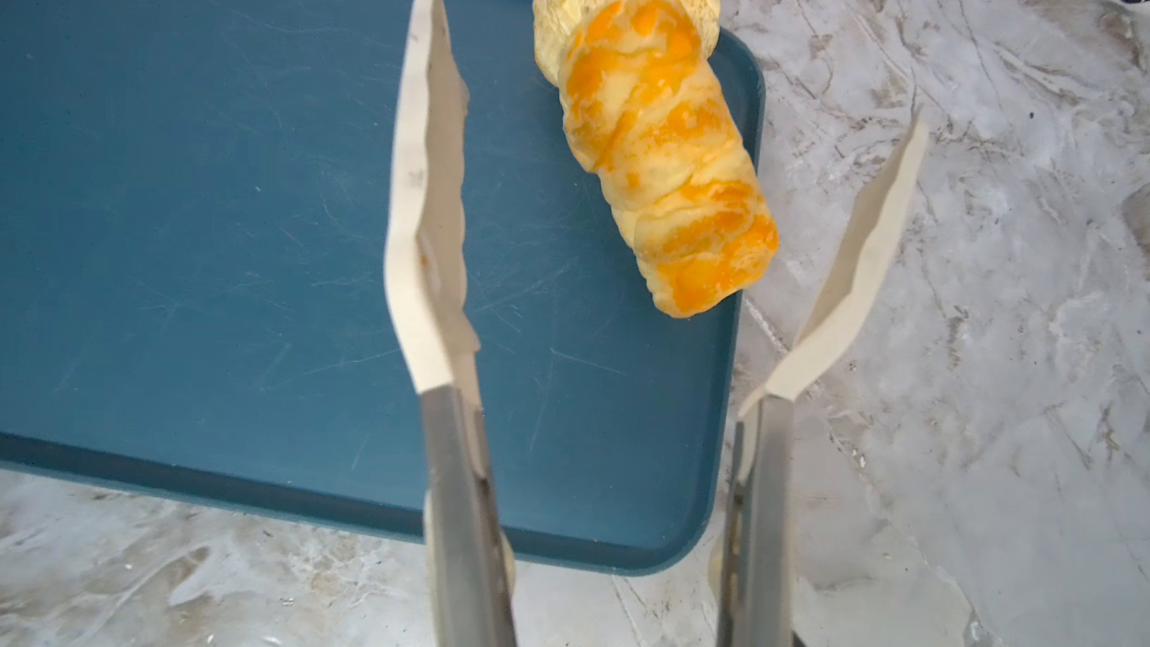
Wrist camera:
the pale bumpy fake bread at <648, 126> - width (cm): 5.2
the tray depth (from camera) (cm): 18.9
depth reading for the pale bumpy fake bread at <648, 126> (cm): 16.5
